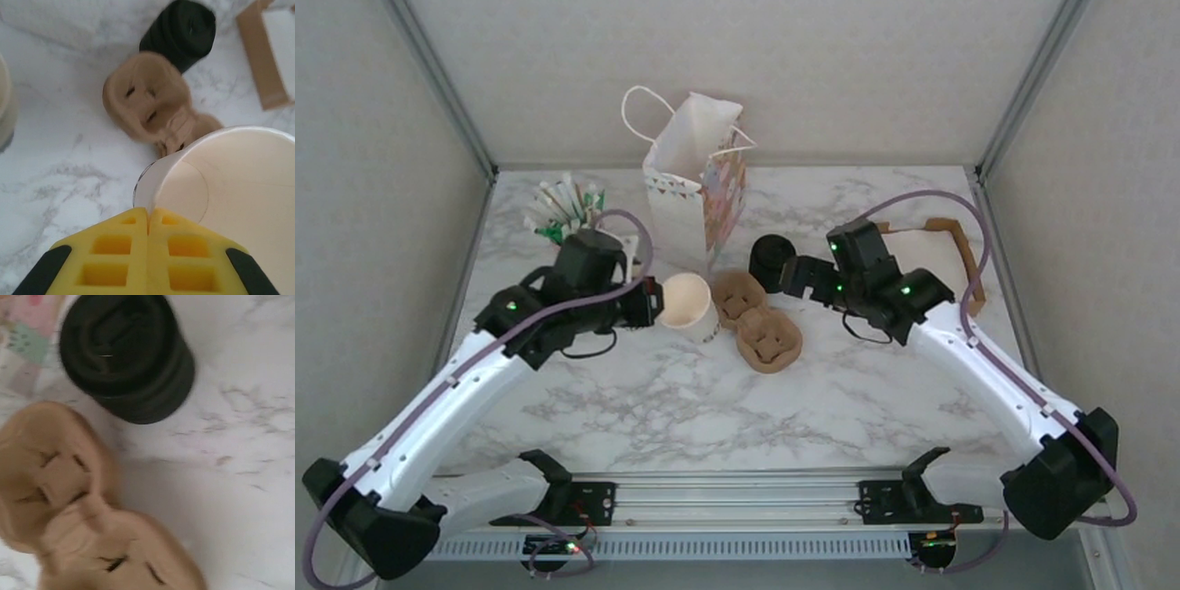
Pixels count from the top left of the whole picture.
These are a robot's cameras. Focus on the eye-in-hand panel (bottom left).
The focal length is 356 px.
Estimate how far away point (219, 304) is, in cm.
30.6
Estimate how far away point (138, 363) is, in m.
0.235
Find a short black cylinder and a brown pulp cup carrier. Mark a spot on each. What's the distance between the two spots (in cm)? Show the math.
Short black cylinder: at (125, 347), depth: about 23.7 cm
Brown pulp cup carrier: at (85, 532), depth: about 24.5 cm
Offset in the image plane: about 12.9 cm
Depth offset = 24.5 - 23.7 = 0.8 cm
Total distance = sqrt(offset in the image plane^2 + depth offset^2) = sqrt(12.9^2 + 0.8^2) = 12.9 cm
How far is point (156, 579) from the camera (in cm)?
26.1
